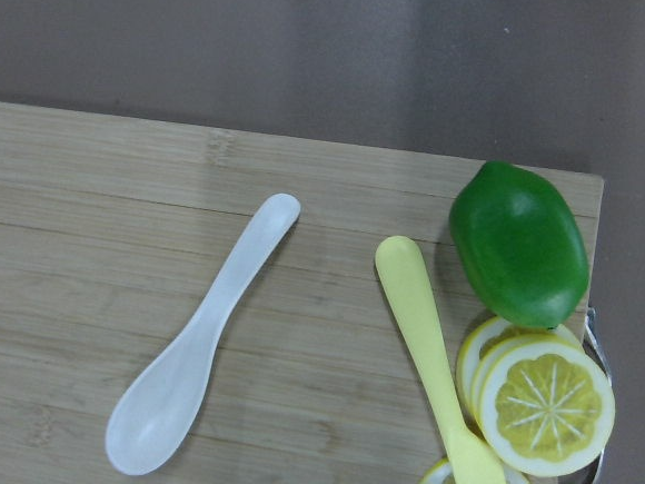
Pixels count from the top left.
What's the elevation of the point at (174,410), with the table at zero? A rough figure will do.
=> 0.03 metres
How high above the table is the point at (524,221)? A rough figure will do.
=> 0.06 metres
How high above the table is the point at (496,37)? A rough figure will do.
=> 0.00 metres
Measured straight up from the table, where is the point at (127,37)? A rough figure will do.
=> 0.00 metres
